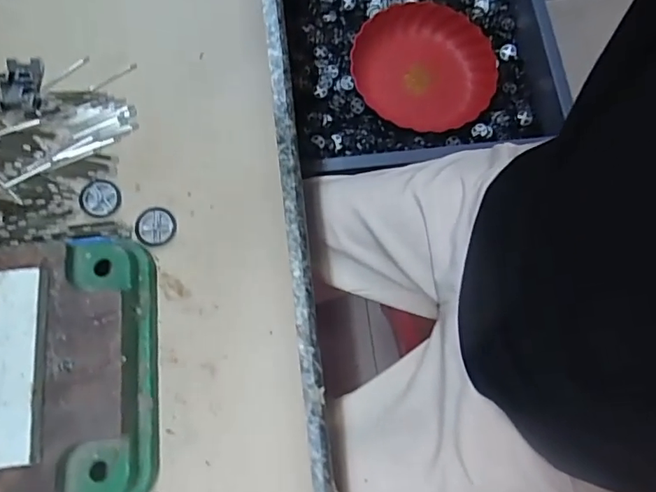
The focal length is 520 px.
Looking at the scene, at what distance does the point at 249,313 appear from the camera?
34.5cm

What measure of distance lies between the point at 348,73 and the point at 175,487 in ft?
2.41

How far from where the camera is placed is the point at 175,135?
383mm

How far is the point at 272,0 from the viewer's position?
41.4 cm

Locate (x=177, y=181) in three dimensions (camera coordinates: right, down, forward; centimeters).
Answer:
(-10.9, -4.7, 37.2)

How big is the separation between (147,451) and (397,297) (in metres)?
0.34

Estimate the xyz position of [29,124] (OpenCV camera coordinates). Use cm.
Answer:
(-22.3, -9.1, 38.1)

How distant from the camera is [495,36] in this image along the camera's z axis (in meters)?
0.91

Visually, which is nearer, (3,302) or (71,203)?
(3,302)

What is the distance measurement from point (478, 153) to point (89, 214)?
0.41 metres

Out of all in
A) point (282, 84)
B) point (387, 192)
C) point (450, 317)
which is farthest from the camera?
point (387, 192)

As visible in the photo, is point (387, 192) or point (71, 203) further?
point (387, 192)

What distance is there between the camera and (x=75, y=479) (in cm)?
29.0

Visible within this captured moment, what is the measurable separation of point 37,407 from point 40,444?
0.02m

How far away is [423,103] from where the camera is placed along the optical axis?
0.89 m

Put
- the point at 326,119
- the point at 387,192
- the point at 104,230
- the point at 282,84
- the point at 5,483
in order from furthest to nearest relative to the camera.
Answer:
the point at 326,119, the point at 387,192, the point at 282,84, the point at 104,230, the point at 5,483

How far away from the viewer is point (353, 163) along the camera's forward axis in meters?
0.78

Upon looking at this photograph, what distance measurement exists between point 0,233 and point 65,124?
0.09 metres

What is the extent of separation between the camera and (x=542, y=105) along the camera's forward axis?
34.02 inches

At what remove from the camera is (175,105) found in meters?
0.39

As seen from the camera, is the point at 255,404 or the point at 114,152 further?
the point at 114,152

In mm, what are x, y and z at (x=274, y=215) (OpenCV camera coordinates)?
(-38, -22, 365)

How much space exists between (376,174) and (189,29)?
0.28m
